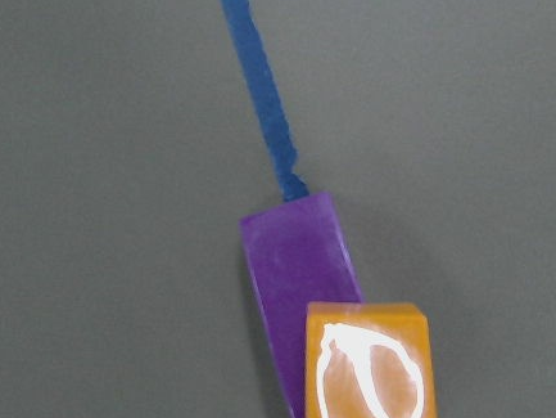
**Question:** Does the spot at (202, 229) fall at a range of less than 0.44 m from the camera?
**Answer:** yep

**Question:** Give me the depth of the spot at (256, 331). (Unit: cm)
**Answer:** around 21.2 cm

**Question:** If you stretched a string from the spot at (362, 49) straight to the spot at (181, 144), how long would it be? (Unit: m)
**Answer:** around 0.074 m

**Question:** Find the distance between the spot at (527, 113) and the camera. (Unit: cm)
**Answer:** around 20.7 cm

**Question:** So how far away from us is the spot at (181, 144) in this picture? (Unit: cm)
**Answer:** around 21.4 cm

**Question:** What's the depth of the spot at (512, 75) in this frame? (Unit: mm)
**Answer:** around 207 mm

